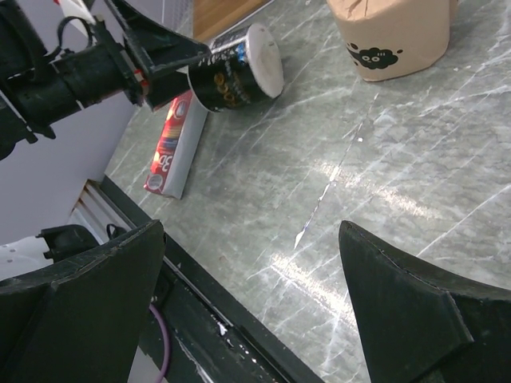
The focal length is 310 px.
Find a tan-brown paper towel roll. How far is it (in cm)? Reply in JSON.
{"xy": [394, 37], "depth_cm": 30.4}
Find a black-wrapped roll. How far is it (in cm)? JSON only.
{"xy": [242, 75], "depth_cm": 39.8}
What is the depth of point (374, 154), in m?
0.360
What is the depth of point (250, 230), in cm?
43.1
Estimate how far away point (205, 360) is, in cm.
41.4
